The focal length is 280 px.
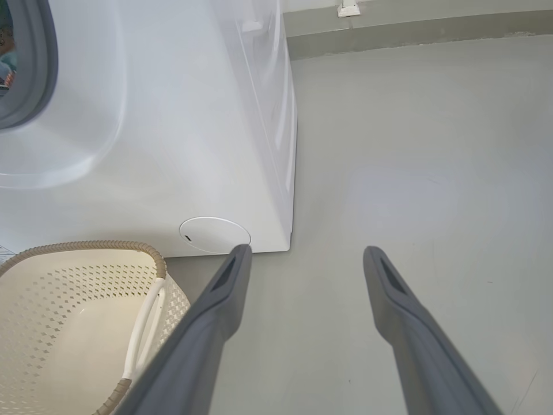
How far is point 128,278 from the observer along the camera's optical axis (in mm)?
427

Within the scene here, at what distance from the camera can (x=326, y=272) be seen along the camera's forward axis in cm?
42.7

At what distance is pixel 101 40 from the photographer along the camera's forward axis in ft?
0.75

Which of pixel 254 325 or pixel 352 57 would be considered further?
pixel 352 57

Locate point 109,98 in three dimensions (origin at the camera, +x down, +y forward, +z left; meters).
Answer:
(-0.100, 0.267, 0.153)

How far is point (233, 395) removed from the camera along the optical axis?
1.162 ft

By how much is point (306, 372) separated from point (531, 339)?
0.28 meters

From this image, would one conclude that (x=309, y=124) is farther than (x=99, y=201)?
Yes

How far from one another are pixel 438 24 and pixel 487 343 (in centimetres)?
81.1

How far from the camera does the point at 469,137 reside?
537 millimetres

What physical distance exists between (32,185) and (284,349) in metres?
0.38

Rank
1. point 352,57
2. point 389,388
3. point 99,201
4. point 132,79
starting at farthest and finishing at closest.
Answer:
point 352,57 > point 99,201 > point 389,388 > point 132,79

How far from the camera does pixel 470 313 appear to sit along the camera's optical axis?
0.35 m

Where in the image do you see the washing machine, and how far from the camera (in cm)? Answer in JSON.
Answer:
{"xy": [160, 144], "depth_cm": 28.9}

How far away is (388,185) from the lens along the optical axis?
505 mm

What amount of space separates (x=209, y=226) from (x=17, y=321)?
0.30 m

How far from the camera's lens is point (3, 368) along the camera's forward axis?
0.38m

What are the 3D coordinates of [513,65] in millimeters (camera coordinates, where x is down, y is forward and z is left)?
(-360, 649, -600)
